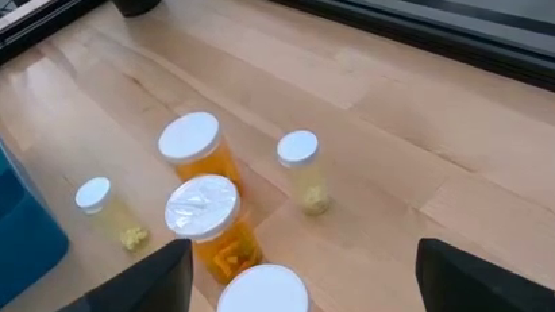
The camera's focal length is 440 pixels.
- distance camera the spot at pixel x=62, y=235
Give it in centimetres. Tell me briefly.
- Around 35.4 cm.
- distance camera the spot at pixel x=230, y=289
Give it in centimetres. Tell me briefly.
- Around 22.4 cm.
- distance camera the spot at pixel x=482, y=219
Give it in centimetres. Tell me briefly.
- Around 29.2 cm.
- distance camera the spot at pixel x=421, y=170
Give it in centimetres. Tell me briefly.
- Around 33.4 cm.
- distance camera the spot at pixel x=53, y=280
Give it in centimetres. Tell me briefly.
- Around 34.8 cm.
- distance camera the spot at pixel x=187, y=93
Give it in centimetres. Tell me briefly.
- Around 49.2 cm.
- How far is the spot at pixel x=482, y=219 away from the spot at pixel x=53, y=280 (centimetres)? Tell me briefly.
- Roughly 33.3 cm in a straight line.
- Estimate depth: the spot at pixel x=227, y=303. Give it in centimetres. Tell me briefly.
- Looks like 22.0 cm.
